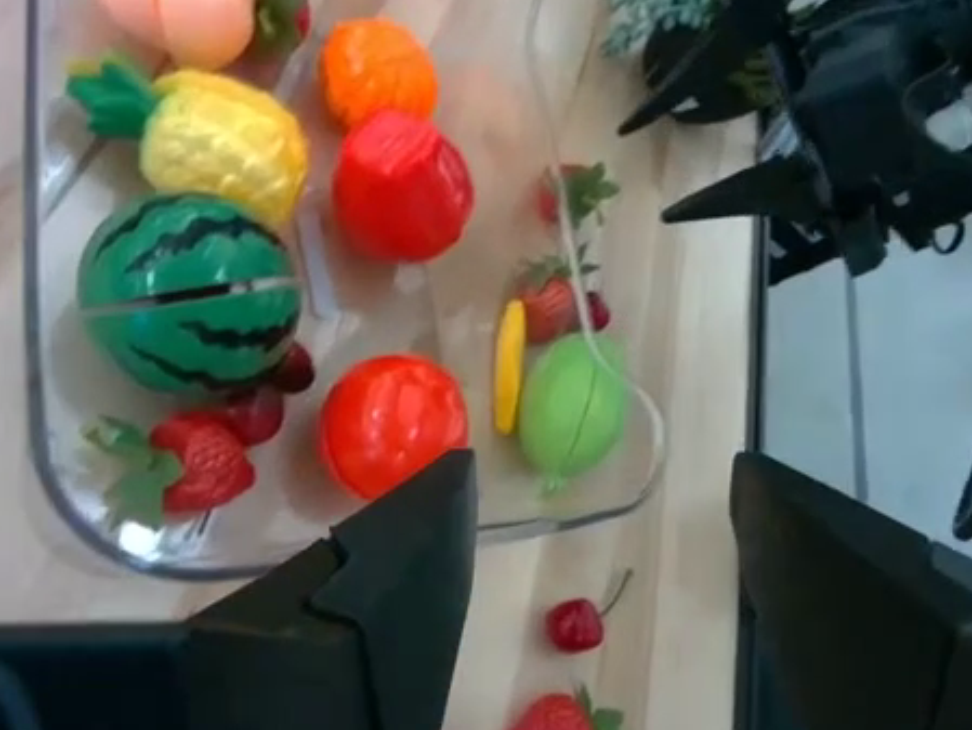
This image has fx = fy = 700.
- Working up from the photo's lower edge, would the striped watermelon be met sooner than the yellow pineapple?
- Yes
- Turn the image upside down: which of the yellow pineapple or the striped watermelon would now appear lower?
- The yellow pineapple
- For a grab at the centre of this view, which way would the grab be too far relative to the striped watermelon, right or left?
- Right
